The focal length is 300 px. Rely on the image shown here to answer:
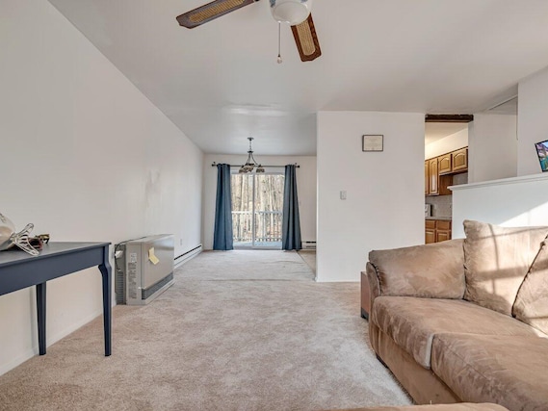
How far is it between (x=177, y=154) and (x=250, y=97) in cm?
200

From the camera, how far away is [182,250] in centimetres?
537

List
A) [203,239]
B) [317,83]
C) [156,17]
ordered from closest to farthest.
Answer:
[156,17], [317,83], [203,239]

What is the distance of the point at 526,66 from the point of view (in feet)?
9.29

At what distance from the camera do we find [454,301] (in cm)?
174

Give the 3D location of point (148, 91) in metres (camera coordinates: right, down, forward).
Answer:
(-1.45, -1.32, 3.47)

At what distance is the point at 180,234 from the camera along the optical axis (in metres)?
5.27

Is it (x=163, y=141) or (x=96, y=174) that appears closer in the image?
(x=96, y=174)

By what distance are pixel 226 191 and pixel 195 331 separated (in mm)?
5041

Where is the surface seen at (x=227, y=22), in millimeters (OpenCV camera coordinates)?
(-337, -1333, 2175)

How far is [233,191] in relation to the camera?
7.59 metres

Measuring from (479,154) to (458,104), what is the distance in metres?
0.81

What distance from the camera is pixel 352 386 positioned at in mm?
1578

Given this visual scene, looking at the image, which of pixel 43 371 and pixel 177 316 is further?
pixel 177 316

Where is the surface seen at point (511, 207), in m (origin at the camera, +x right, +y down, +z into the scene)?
(1.98, 0.02, 2.46)

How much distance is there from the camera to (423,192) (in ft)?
13.5

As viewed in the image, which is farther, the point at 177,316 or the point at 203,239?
the point at 203,239

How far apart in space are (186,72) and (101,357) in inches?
99.3

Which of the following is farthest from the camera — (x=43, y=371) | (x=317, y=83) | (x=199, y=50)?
(x=317, y=83)

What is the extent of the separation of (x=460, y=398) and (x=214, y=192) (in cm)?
666

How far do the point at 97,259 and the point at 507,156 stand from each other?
16.3ft

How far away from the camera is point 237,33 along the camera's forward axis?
2.31 metres

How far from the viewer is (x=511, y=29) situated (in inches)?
88.1
